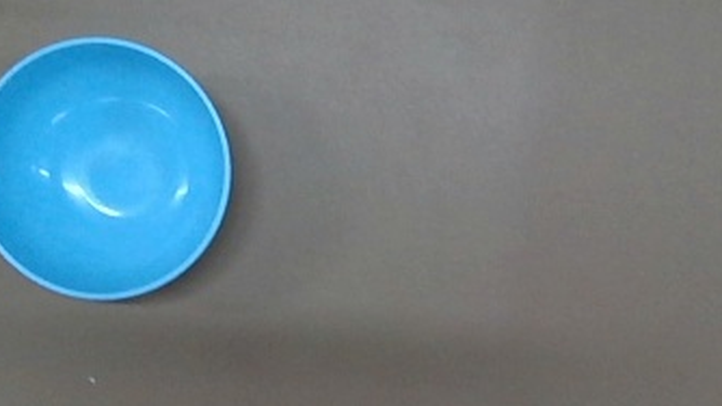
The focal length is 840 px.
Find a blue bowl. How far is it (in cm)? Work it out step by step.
Pixel: (98, 160)
Edges: (99, 37), (99, 299)
Apparent span = 299 - 37 = 262 px
Physical span ≈ 13.6 cm
Distance from the camera = focal length · physical span / apparent span = 840 · 13.6 / 262 = 43.6 cm
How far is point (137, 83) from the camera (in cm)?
44.5
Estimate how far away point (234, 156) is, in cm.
48.1
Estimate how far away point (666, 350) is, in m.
0.50
